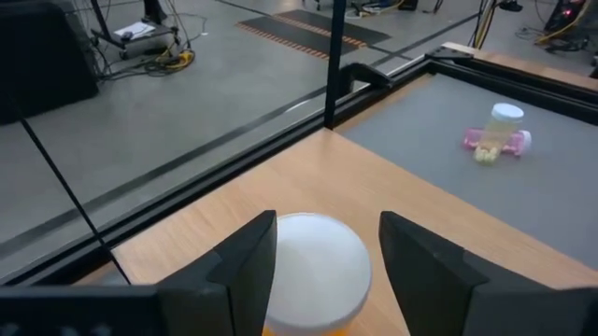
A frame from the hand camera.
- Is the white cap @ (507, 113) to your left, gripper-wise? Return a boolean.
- false
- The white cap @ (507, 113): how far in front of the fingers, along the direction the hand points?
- 19.1 cm
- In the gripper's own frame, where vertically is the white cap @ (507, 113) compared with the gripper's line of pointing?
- up: 0.9 cm
